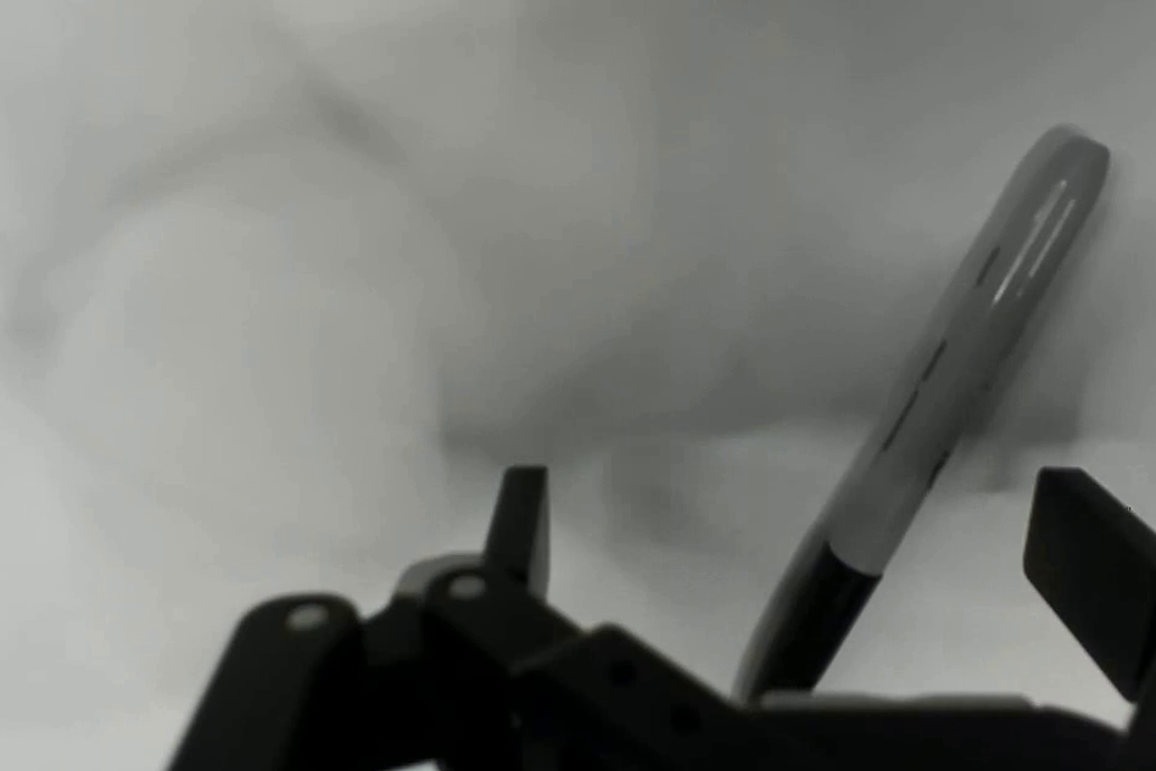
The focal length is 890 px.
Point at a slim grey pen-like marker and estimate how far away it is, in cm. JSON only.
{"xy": [1046, 200], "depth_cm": 15.5}
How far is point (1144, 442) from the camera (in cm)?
17.6
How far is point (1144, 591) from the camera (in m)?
0.13
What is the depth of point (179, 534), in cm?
19.1
